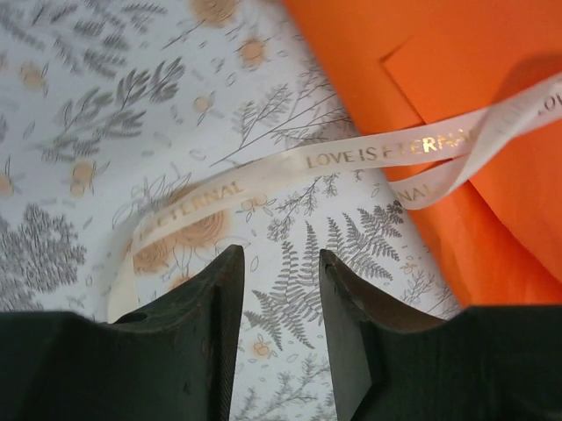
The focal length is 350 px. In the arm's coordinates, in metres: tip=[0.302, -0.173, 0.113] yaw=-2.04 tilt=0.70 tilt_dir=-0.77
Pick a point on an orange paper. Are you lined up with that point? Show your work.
Orange paper: at (408, 63)
Where the gripper would land if lowered vertically: (246, 208)
Offset right in the picture ≈ 0.092 m
Offset up in the picture ≈ 0.093 m
Picture right, in the arm's axes = (cos(yaw), sin(yaw)) = (cos(-2.04), sin(-2.04)) = (-0.452, -0.892)
Picture up, in the arm's axes = (-sin(yaw), cos(yaw)) = (0.892, -0.452)
Move = offset right × picture right + offset up × picture up = 0.092 × (-0.452, -0.892) + 0.093 × (0.892, -0.452) = (0.041, -0.124) m
New position = tip + move = (0.302, -0.173) + (0.041, -0.124) = (0.343, -0.297) m
Distance to move = √(0.041² + (-0.124)²) = 0.131 m
Lined up (within 0.02 m)? 0.131 ≥ 0.02, so no
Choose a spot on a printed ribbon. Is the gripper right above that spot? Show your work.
Printed ribbon: at (467, 139)
Where the gripper would land if lowered vertically: (246, 208)
Offset right in the picture ≈ 0.136 m
Offset up in the picture ≈ 0.049 m
Picture right, in the arm's axes = (cos(yaw), sin(yaw)) = (cos(-2.04), sin(-2.04)) = (-0.452, -0.892)
Picture up, in the arm's axes = (-sin(yaw), cos(yaw)) = (0.892, -0.452)
Move = offset right × picture right + offset up × picture up = 0.136 × (-0.452, -0.892) + 0.049 × (0.892, -0.452) = (-0.018, -0.143) m
New position = tip + move = (0.302, -0.173) + (-0.018, -0.143) = (0.284, -0.316) m
Distance to move = √((-0.018)² + (-0.143)²) = 0.144 m
Lined up (within 0.02 m)? 0.144 ≥ 0.02, so no
